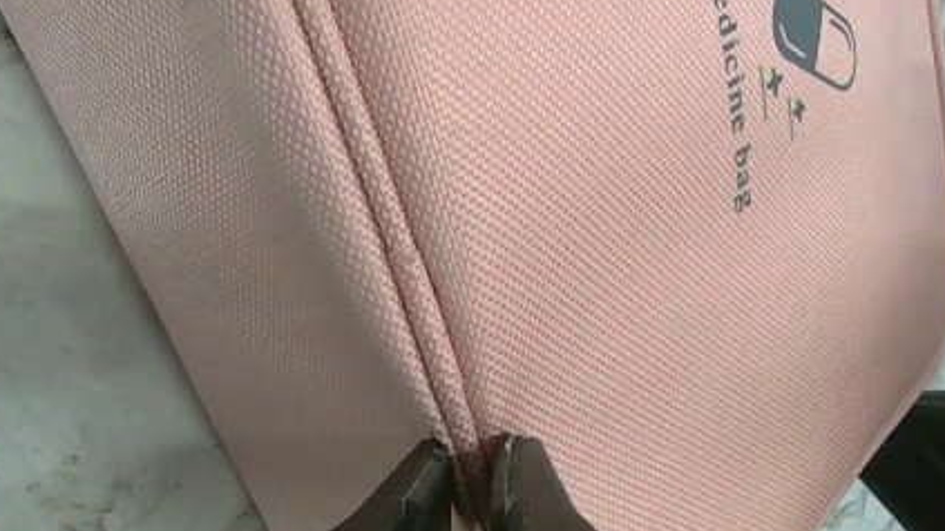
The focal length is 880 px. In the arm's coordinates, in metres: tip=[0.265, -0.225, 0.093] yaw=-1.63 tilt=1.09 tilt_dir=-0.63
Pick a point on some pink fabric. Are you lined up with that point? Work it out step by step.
Pink fabric: pixel (443, 159)
Going straight down, the gripper lands at: (222, 420)
Gap right in the picture ≈ -0.016 m (measured parallel to the ground, though from here the point appears right of the landing spot)
Gap up in the picture ≈ 0.046 m
Picture right, in the arm's axes = (cos(yaw), sin(yaw)) = (cos(-1.63), sin(-1.63)) = (-0.059, -0.998)
Picture up, in the arm's axes = (-sin(yaw), cos(yaw)) = (0.998, -0.059)
Move = gap right × picture right + gap up × picture up = -0.016 × (-0.059, -0.998) + 0.046 × (0.998, -0.059) = (0.047, 0.013) m
Goal = tip + move = (0.265, -0.225) + (0.047, 0.013) = (0.312, -0.212) m
Distance to move = √(0.047² + 0.013²) = 0.049 m
Lined up (within 0.02 m)? 0.049 ≥ 0.02, so no
